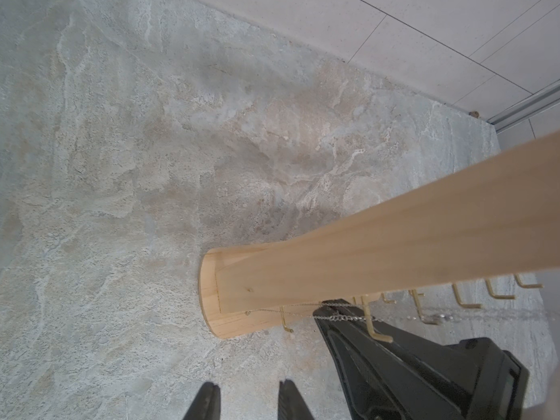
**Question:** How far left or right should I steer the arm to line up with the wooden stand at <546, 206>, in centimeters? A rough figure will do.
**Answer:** Right by 7 centimeters.

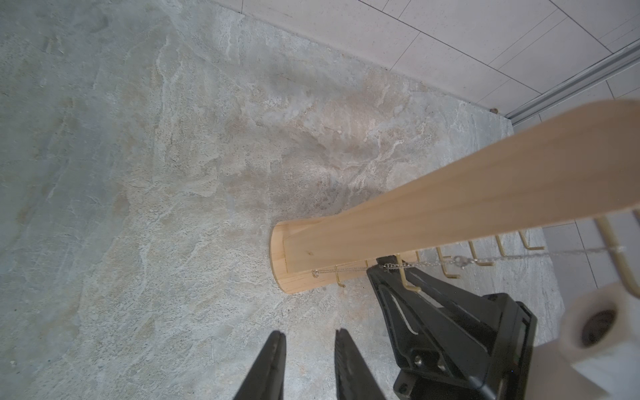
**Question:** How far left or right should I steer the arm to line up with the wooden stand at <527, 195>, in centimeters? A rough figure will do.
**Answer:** Right by 6 centimeters.

